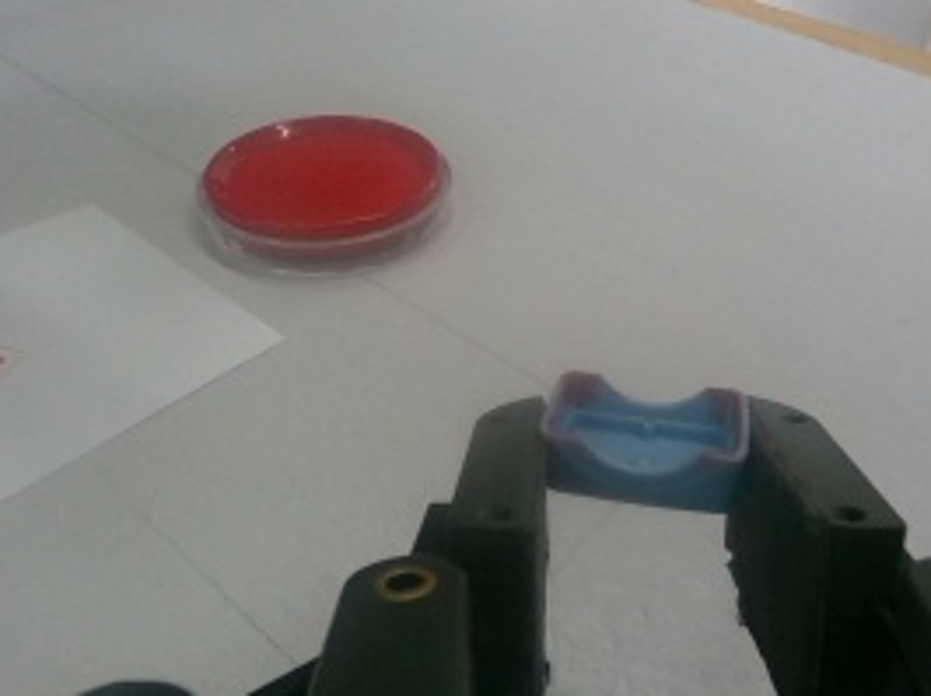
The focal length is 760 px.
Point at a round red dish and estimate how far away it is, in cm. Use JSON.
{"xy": [323, 187], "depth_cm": 24.2}
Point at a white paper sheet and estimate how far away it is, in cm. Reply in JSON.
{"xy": [29, 341], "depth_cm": 20.2}
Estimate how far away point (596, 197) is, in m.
0.271
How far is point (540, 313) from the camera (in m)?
0.223
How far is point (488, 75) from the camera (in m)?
0.339
